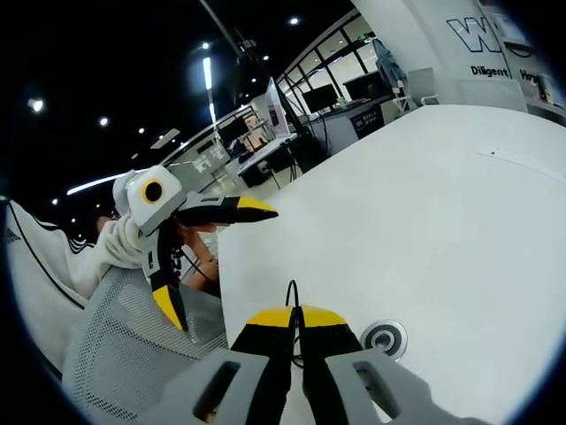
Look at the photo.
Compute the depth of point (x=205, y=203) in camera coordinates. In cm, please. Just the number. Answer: 21.7
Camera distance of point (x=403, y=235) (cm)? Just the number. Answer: 21.1
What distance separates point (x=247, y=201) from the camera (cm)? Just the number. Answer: 21.5
